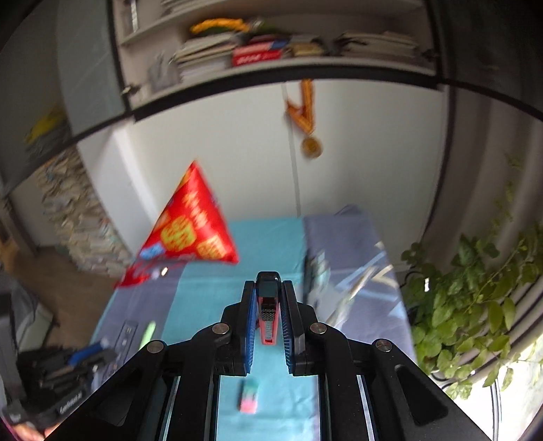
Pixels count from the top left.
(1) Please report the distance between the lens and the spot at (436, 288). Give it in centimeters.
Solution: Close to 38.3 centimeters.
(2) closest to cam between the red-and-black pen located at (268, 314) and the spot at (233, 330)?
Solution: That's the spot at (233, 330).
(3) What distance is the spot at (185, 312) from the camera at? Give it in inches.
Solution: It's about 13.3 inches away.
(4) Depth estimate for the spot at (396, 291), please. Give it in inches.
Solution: Looks like 12.2 inches.
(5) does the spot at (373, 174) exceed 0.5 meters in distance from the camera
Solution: Yes
